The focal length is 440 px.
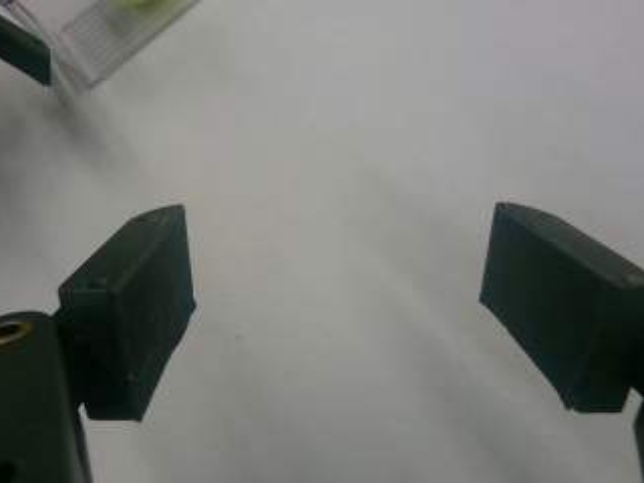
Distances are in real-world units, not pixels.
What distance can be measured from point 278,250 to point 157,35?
0.213m

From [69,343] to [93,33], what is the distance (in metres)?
0.348

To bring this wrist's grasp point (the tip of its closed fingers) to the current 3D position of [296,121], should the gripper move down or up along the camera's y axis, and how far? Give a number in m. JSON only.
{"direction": "up", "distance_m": 0.073}

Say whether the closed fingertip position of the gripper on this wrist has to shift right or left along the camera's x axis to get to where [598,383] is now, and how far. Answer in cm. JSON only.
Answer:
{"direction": "right", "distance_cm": 4.3}

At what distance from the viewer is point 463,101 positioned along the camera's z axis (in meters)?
0.209

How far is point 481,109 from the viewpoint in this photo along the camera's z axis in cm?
20.4

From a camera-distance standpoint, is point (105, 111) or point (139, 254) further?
point (105, 111)

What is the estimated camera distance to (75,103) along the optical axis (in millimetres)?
309

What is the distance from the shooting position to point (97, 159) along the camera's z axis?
274mm

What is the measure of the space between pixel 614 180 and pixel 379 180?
0.093m

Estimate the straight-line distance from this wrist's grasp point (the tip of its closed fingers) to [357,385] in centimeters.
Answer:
7.2

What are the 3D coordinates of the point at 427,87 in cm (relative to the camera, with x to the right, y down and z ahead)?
(5.2, -7.7, 21.9)

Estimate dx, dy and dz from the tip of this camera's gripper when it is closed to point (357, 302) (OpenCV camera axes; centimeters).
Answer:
(0.9, 1.7, 6.8)

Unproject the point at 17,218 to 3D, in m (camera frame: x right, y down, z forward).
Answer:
(-0.198, -0.015, 0.275)

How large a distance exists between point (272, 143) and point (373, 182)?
62 mm

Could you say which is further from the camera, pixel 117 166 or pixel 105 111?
pixel 105 111

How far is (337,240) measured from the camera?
0.643ft

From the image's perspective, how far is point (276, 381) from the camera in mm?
177

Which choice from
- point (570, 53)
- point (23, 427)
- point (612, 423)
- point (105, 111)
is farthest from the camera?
point (105, 111)

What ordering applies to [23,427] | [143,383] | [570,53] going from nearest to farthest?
1. [23,427]
2. [143,383]
3. [570,53]

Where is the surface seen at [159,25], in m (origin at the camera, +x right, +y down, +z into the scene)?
(-0.118, -0.158, 0.312)

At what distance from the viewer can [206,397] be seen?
0.600 ft

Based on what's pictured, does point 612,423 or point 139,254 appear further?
point 612,423

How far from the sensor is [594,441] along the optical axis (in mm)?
140

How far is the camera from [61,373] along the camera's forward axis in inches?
2.32

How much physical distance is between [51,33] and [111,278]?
1.264ft

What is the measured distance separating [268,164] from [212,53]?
0.109 m
